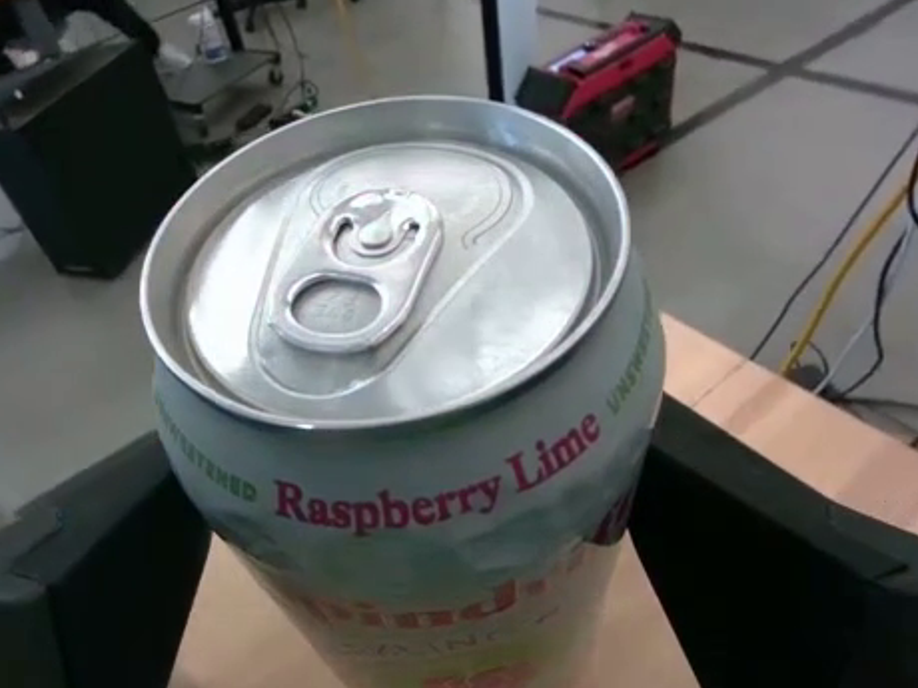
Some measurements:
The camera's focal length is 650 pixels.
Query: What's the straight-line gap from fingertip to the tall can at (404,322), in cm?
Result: Around 4.3 cm.
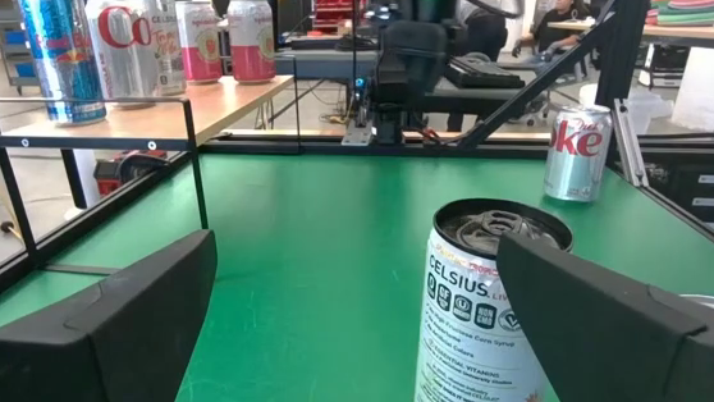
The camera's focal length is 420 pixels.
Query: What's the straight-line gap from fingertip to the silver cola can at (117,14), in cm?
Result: Around 44.5 cm.
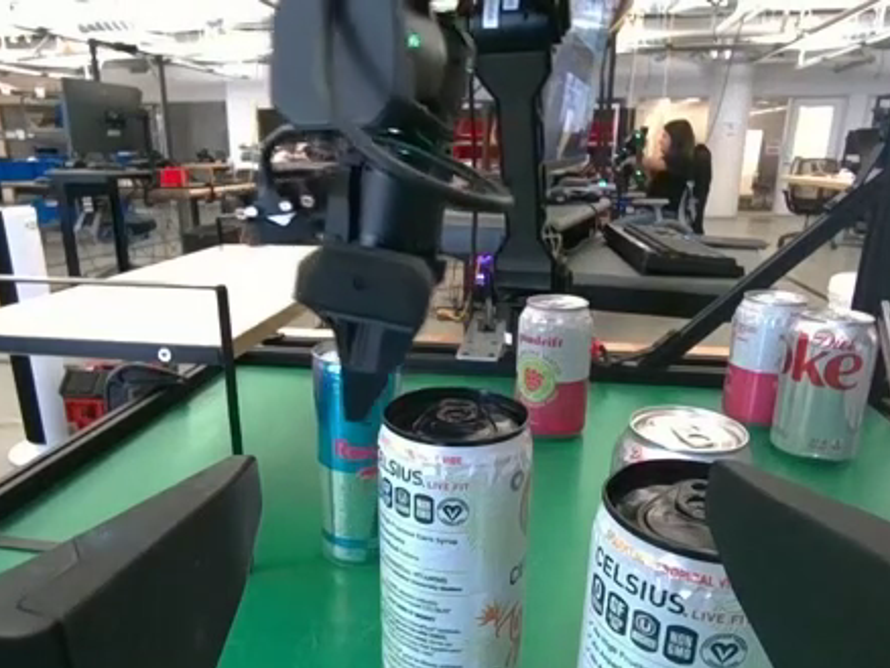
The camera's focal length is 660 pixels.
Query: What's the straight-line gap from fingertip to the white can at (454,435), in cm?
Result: Around 11.3 cm.
